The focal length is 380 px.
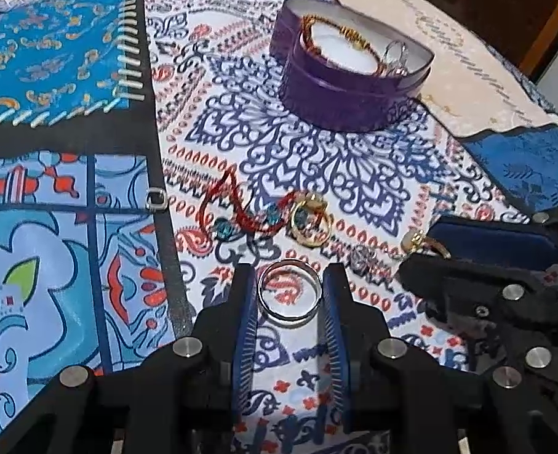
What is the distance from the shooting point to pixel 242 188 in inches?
6.04

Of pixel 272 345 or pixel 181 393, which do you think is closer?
pixel 181 393

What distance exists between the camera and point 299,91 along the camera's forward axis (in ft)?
0.572

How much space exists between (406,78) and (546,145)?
0.446 ft

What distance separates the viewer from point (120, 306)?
0.125 meters

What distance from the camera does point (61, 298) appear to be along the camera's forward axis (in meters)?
0.116

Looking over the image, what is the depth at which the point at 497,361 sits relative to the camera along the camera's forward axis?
0.114m

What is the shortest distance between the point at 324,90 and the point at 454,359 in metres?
0.128

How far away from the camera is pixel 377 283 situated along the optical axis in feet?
0.459

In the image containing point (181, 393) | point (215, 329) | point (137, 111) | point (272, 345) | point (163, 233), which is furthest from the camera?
point (137, 111)

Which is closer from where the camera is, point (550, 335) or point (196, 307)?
point (550, 335)

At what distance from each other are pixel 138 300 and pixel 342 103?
0.125 meters

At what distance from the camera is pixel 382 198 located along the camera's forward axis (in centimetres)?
16.3

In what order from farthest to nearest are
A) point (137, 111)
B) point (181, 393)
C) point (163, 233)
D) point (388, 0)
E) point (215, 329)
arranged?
point (388, 0) → point (137, 111) → point (163, 233) → point (215, 329) → point (181, 393)

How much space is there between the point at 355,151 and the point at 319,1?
0.377ft

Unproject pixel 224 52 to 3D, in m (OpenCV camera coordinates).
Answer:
(-0.032, -0.101, 0.202)

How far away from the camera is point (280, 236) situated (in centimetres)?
14.4

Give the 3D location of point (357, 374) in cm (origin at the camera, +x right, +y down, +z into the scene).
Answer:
(1.6, 3.2, 7.5)

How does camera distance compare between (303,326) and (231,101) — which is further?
(231,101)

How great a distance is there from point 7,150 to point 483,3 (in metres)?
2.236

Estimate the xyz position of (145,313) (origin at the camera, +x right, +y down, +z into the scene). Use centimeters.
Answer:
(-4.8, 3.2, 12.8)

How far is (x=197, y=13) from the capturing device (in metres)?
0.218

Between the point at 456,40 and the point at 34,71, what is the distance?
35.8cm
